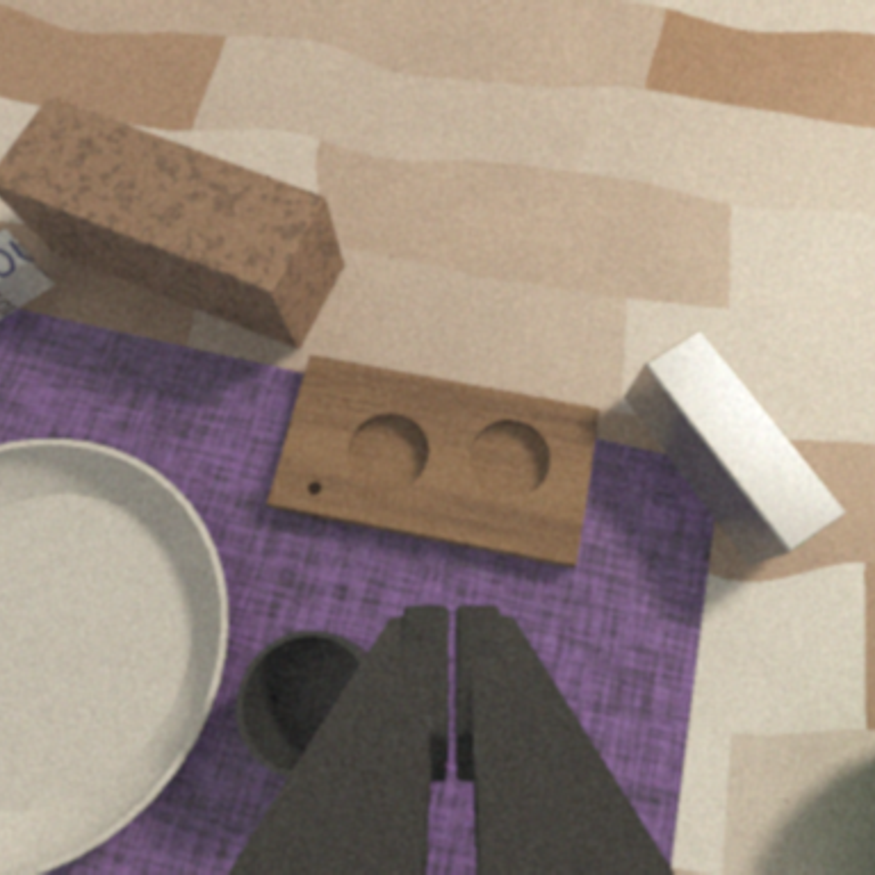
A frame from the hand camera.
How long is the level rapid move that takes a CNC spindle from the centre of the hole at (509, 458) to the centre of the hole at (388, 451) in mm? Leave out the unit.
43
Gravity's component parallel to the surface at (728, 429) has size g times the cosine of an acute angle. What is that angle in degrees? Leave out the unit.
90
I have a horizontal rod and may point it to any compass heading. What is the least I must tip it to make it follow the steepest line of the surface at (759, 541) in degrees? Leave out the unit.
90
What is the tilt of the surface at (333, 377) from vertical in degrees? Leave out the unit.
90
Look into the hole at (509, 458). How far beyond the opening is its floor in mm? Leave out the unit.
6
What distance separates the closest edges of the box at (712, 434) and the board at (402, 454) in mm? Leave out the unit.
13
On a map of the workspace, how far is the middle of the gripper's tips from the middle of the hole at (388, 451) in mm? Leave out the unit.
70
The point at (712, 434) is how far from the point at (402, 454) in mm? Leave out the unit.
107
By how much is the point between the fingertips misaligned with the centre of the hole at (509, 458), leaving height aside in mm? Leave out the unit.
67
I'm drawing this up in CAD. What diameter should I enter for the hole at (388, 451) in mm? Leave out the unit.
29
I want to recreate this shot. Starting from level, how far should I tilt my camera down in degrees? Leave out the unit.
72
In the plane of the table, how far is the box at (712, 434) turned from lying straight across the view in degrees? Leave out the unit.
58
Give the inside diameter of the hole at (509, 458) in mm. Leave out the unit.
29
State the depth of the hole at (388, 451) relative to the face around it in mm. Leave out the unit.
6
